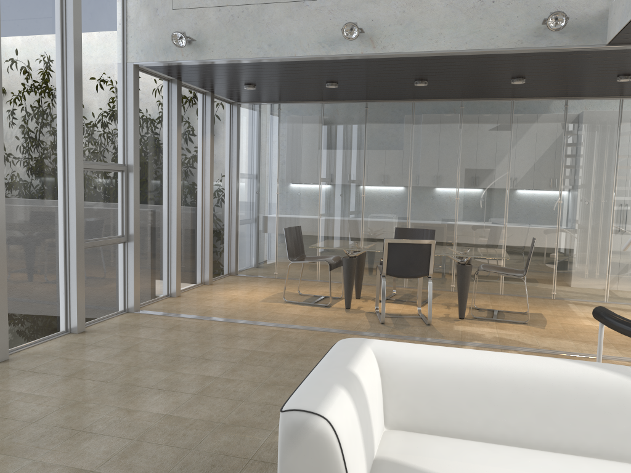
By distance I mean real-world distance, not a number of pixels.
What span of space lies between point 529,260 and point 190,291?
4253 mm

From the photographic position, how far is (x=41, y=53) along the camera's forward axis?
4.70 meters

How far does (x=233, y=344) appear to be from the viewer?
4.94m

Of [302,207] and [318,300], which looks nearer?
[318,300]

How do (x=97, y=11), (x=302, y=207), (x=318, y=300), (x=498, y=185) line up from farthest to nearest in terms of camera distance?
(x=302, y=207) → (x=498, y=185) → (x=318, y=300) → (x=97, y=11)

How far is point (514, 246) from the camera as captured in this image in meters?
7.54

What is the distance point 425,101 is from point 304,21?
301 cm

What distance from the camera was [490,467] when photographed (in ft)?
6.90

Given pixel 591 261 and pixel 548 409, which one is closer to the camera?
pixel 548 409

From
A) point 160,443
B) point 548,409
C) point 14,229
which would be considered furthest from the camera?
point 14,229

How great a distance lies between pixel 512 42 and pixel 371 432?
12.8 feet

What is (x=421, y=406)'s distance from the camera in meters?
2.41

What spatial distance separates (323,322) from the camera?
5.84 m

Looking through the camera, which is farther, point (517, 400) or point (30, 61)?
point (30, 61)

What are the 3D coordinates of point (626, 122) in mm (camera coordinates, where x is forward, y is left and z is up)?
(7062, -4018, 1477)

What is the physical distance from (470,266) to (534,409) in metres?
3.86

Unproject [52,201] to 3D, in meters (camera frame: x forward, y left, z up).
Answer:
(4.91, 2.37, 0.32)

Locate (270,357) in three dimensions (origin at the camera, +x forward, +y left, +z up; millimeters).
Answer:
(4603, 376, -1020)

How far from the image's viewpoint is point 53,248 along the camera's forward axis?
4.96 metres

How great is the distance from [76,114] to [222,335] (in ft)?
8.04

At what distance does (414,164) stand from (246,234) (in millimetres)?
2808

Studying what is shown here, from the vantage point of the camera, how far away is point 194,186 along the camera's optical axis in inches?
294

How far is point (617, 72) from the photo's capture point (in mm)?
5638
